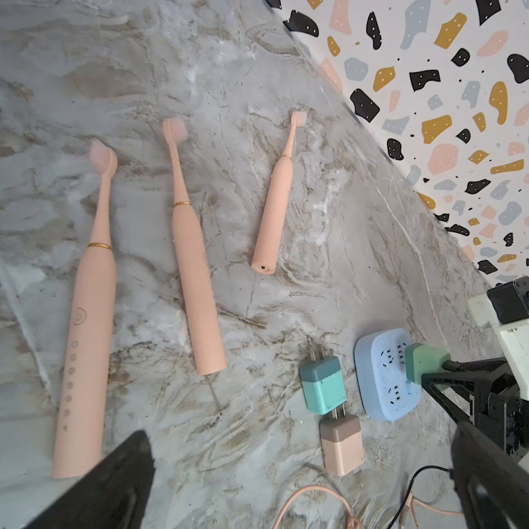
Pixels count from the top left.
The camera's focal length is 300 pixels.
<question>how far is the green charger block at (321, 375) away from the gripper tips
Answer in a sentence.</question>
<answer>The gap between the jaw tips and the green charger block at (321, 375) is about 212 millimeters.</answer>
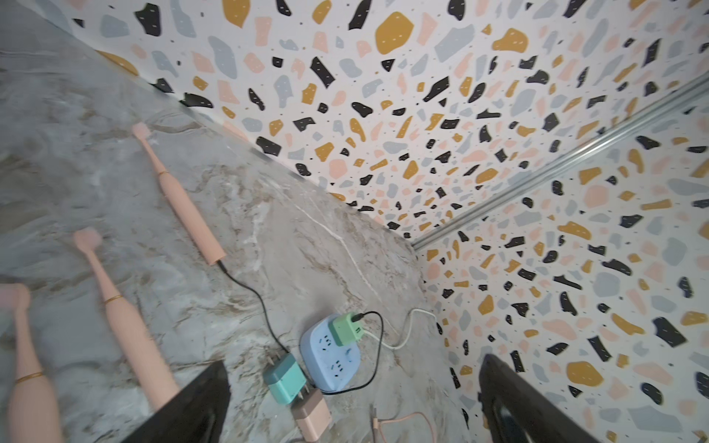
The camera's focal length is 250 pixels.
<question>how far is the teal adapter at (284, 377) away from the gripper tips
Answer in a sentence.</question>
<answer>The gap between the jaw tips and the teal adapter at (284, 377) is about 283 millimeters.</answer>
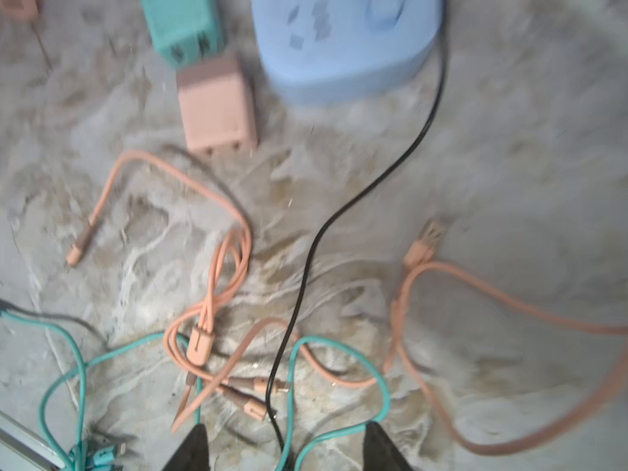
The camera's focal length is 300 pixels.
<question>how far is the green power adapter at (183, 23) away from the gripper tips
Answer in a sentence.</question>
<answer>The gap between the jaw tips and the green power adapter at (183, 23) is about 208 millimeters.</answer>
